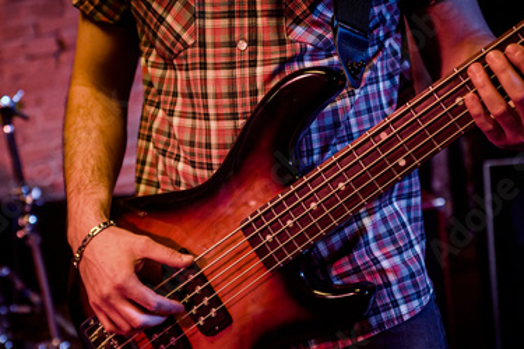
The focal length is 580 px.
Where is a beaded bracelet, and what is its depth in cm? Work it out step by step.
Pixel: (88, 240)
Edges: (73, 264), (106, 221)
Span in pixels = sqrt((106 - 73)^2 + (264 - 221)^2) = 54 px
True span ≈ 6.5 cm
Depth = focal length * true span / span in pixels = 580 * 6.5 / 54 = 69.8 cm
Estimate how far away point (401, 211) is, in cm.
65.9
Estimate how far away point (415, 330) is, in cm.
64.0
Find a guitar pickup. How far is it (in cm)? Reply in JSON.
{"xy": [169, 341], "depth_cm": 69.3}
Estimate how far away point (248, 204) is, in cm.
67.1
